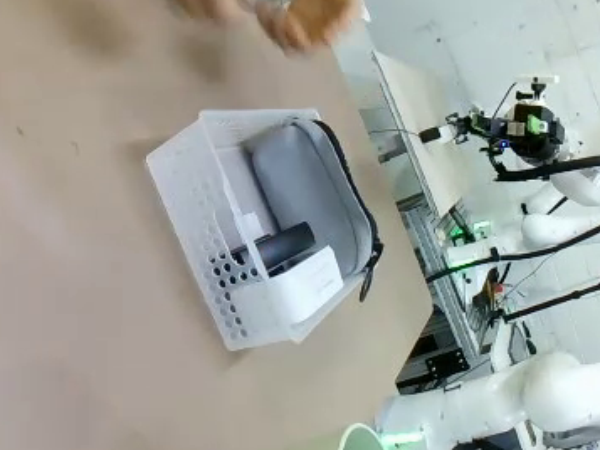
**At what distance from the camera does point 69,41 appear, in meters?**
About 0.498m

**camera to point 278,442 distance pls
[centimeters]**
About 56.0cm

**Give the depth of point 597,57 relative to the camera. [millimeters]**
About 3144mm

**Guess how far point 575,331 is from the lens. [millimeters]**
About 3657mm

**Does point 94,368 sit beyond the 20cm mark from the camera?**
Yes

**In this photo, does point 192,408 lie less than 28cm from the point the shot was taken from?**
No

